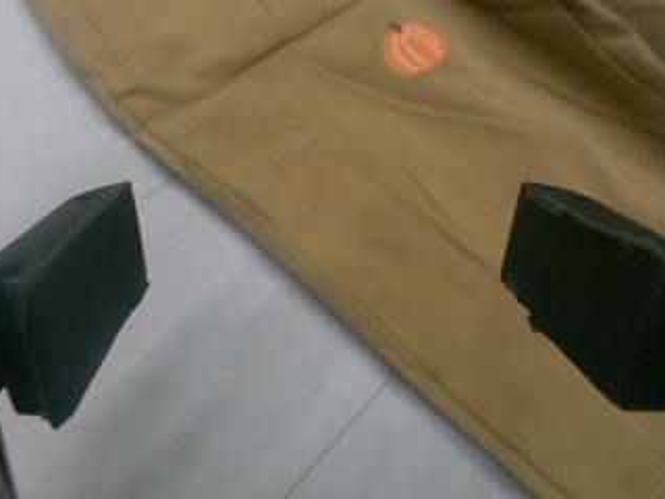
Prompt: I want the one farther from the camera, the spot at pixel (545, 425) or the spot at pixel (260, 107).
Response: The spot at pixel (260, 107) is farther.

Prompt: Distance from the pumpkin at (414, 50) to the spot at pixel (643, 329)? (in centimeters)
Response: Somewhere around 13.6 cm.

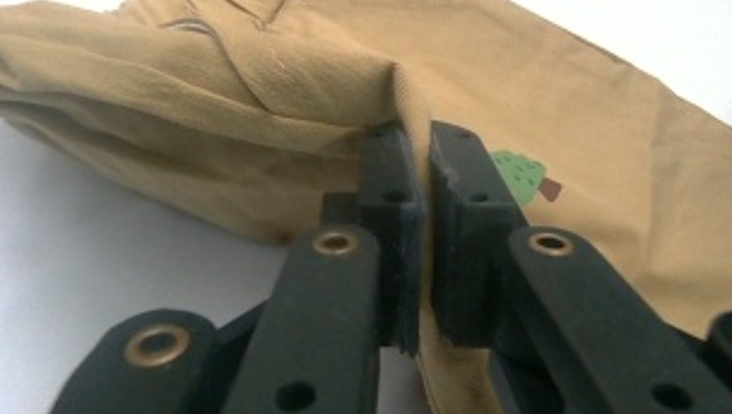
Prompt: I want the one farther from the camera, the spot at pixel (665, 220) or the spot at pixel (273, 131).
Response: The spot at pixel (665, 220) is farther.

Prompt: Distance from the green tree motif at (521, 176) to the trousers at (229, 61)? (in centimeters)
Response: Somewhere around 11.9 cm.

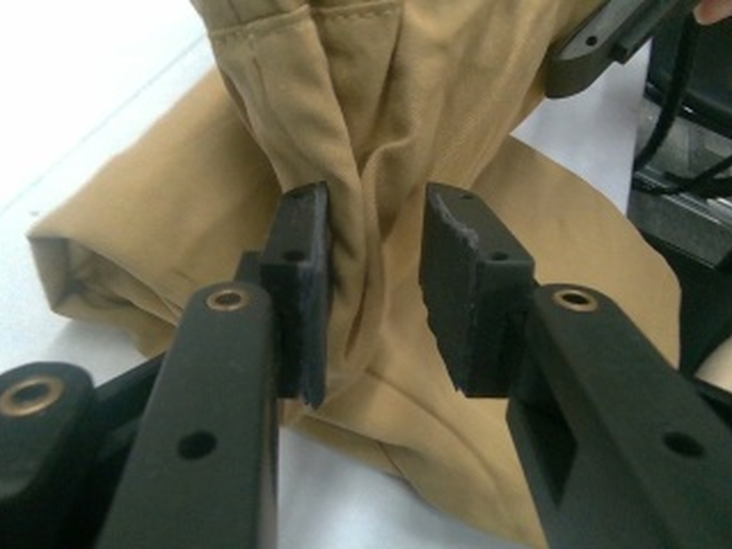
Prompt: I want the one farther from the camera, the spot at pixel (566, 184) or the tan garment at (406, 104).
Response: The spot at pixel (566, 184) is farther.

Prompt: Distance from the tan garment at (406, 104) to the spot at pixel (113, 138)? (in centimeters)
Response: Somewhere around 12.4 cm.

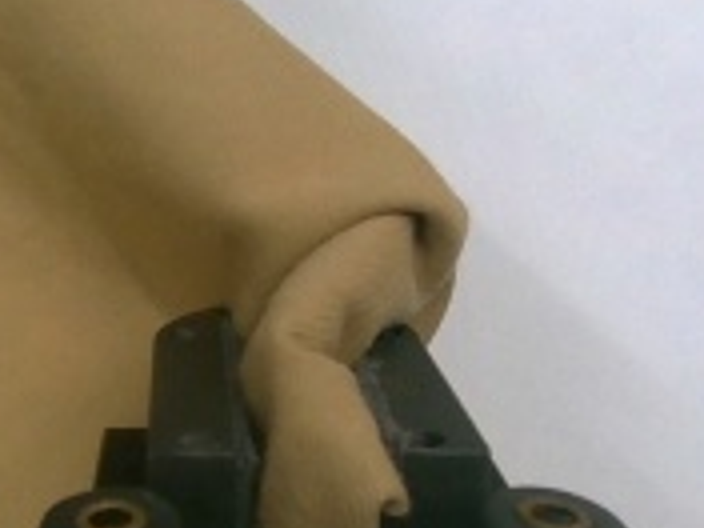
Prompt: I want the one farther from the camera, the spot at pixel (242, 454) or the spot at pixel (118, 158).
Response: The spot at pixel (118, 158) is farther.

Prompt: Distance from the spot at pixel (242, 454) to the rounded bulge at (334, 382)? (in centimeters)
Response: Somewhere around 1.4 cm.

